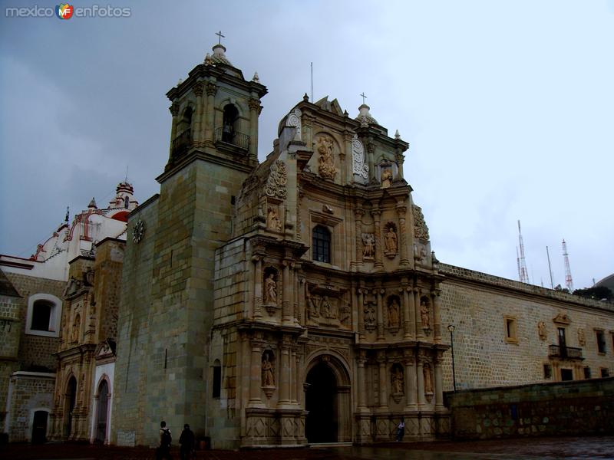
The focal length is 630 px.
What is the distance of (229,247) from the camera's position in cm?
2250

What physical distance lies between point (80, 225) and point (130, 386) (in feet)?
60.6

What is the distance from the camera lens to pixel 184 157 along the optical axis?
24875 millimetres

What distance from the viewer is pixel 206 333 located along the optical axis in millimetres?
22484

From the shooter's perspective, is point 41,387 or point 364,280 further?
point 41,387

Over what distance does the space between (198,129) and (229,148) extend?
1398 millimetres

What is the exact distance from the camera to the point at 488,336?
3116 centimetres

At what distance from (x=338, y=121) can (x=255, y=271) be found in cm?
903

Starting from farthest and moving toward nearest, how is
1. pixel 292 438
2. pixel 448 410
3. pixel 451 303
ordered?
1. pixel 451 303
2. pixel 448 410
3. pixel 292 438

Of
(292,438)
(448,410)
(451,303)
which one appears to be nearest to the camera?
(292,438)

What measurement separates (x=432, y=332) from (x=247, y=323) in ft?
28.9

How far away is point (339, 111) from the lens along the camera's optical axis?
91.0 ft

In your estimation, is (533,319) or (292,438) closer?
(292,438)

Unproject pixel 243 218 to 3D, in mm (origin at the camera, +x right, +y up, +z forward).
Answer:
(-2372, 446, 23625)

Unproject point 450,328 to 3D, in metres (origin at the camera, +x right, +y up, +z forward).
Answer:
(6.26, -4.29, 27.44)

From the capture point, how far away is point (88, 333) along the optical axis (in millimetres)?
30312

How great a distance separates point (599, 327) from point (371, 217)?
20.5 m

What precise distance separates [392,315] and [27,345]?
71.1 ft

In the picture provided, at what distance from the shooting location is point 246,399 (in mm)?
20188

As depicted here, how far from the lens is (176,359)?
22406 mm

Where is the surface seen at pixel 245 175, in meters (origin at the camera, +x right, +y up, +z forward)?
(-2.47, 2.19, 25.19)

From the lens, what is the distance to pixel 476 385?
2962 cm

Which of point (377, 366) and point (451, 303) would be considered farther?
point (451, 303)
